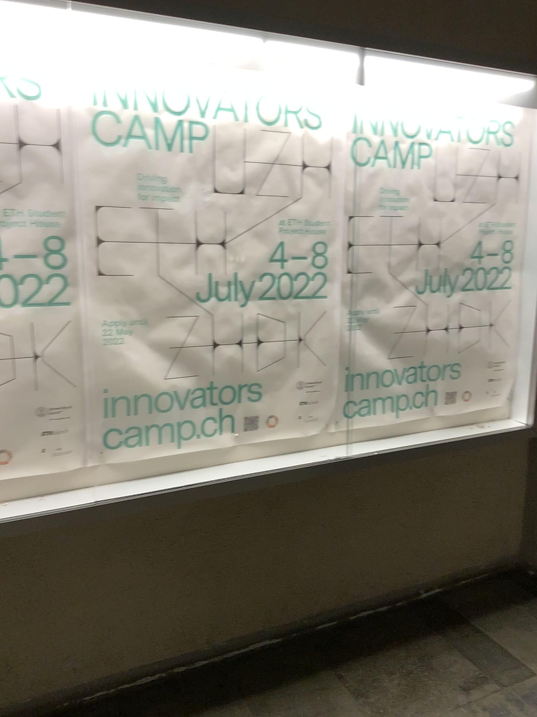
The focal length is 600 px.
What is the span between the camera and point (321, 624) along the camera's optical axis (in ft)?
7.94

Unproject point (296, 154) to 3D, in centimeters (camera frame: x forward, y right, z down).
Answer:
(202, 10, -66)

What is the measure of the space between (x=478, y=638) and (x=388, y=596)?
1.26 feet

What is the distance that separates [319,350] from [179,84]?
1.00m

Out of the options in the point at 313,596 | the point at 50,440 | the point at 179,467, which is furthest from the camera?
the point at 313,596

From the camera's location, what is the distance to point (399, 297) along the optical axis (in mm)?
2297

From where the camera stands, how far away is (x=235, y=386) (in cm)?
207

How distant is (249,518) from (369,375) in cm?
71

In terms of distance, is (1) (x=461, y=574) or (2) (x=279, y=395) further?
(1) (x=461, y=574)

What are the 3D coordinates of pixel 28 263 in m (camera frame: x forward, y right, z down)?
(1.73, -0.69, -0.25)

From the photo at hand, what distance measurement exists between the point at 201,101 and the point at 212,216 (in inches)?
13.7

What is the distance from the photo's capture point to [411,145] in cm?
220

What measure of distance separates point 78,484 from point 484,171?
1904 millimetres

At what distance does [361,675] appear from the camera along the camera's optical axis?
7.17 feet

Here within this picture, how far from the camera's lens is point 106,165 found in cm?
176

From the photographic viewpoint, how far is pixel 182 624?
218 centimetres

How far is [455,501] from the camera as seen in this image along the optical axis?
2660mm

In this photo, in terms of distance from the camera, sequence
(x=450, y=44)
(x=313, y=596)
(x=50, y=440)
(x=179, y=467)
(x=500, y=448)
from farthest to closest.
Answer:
(x=500, y=448), (x=313, y=596), (x=450, y=44), (x=179, y=467), (x=50, y=440)

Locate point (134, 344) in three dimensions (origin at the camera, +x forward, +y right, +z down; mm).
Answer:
(1894, -422, -19)

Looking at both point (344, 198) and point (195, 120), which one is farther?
point (344, 198)

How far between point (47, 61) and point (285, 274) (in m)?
0.96

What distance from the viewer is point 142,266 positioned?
73.3 inches
